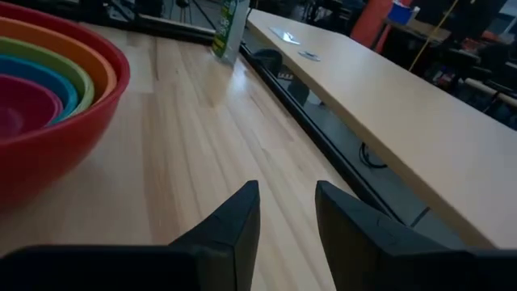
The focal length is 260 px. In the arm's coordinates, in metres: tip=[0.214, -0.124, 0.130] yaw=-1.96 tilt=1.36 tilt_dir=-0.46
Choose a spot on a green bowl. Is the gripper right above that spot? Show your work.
Green bowl: pixel (22, 49)
Spot straight below the gripper: below the picture
Offset right in the picture ≈ -0.234 m
Offset up in the picture ≈ 0.180 m
Picture right, in the arm's axes = (cos(yaw), sin(yaw)) = (cos(-1.96), sin(-1.96)) = (-0.379, -0.925)
Picture up, in the arm's axes = (-sin(yaw), cos(yaw)) = (0.925, -0.379)
Move = offset right · picture right + offset up · picture up = -0.234 · (-0.379, -0.925) + 0.180 · (0.925, -0.379) = (0.255, 0.148) m
Goal = tip + move = (0.214, -0.124) + (0.255, 0.148) = (0.469, 0.024) m
Length of the move = √(0.255² + 0.148²) = 0.295 m
Lined up (within 0.02 m)? 0.295 ≥ 0.02, so no
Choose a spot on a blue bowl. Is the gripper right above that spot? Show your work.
Blue bowl: pixel (18, 68)
Spot straight below the gripper: below the picture
Offset right in the picture ≈ -0.229 m
Offset up in the picture ≈ 0.165 m
Picture right, in the arm's axes = (cos(yaw), sin(yaw)) = (cos(-1.96), sin(-1.96)) = (-0.379, -0.925)
Picture up, in the arm's axes = (-sin(yaw), cos(yaw)) = (0.925, -0.379)
Move = offset right · picture right + offset up · picture up = -0.229 · (-0.379, -0.925) + 0.165 · (0.925, -0.379) = (0.239, 0.149) m
Goal = tip + move = (0.214, -0.124) + (0.239, 0.149) = (0.453, 0.025) m
Length of the move = √(0.239² + 0.149²) = 0.282 m
Lined up (within 0.02 m)? 0.282 ≥ 0.02, so no
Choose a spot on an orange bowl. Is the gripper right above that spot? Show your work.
Orange bowl: pixel (17, 29)
Spot straight below the gripper: below the picture
Offset right in the picture ≈ -0.248 m
Offset up in the picture ≈ 0.197 m
Picture right, in the arm's axes = (cos(yaw), sin(yaw)) = (cos(-1.96), sin(-1.96)) = (-0.379, -0.925)
Picture up, in the arm's axes = (-sin(yaw), cos(yaw)) = (0.925, -0.379)
Move = offset right · picture right + offset up · picture up = -0.248 · (-0.379, -0.925) + 0.197 · (0.925, -0.379) = (0.276, 0.155) m
Goal = tip + move = (0.214, -0.124) + (0.276, 0.155) = (0.490, 0.031) m
Length of the move = √(0.276² + 0.155²) = 0.317 m
Lined up (within 0.02 m)? 0.317 ≥ 0.02, so no
